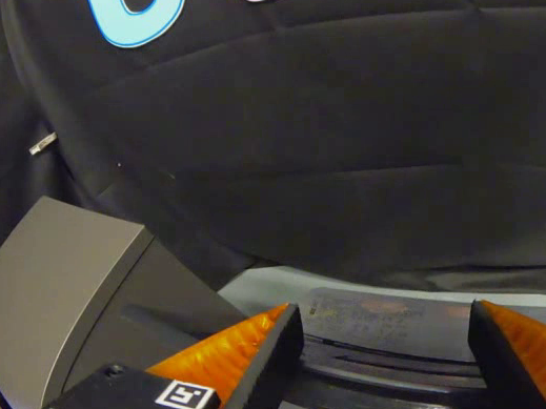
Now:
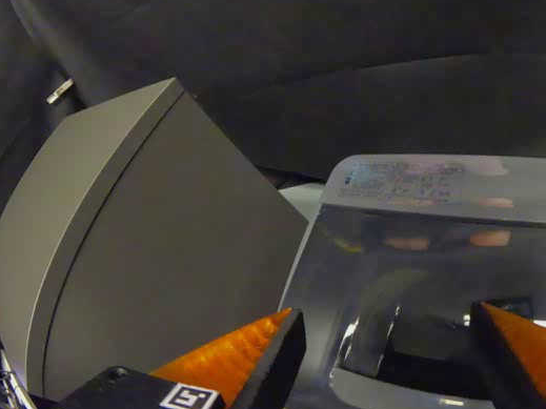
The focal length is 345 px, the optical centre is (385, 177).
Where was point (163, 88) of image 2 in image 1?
[134, 235]
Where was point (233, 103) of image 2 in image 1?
[210, 188]
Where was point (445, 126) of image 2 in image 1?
[418, 228]
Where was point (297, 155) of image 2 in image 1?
[271, 244]
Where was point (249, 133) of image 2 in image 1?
[225, 217]
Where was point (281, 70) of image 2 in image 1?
[258, 165]
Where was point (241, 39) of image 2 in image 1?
[221, 129]
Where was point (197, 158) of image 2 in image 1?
[168, 295]
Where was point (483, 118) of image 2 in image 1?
[456, 222]
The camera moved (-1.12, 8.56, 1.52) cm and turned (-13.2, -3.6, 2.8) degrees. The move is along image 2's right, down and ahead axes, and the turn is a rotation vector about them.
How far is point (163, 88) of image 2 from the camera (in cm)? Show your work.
In image 1: (134, 235)
Lens distortion: too large to triangulate
Depth ≈ 22.2 cm
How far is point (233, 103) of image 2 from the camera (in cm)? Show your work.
In image 1: (210, 188)
Lens distortion: too large to triangulate
Depth ≈ 83.6 cm
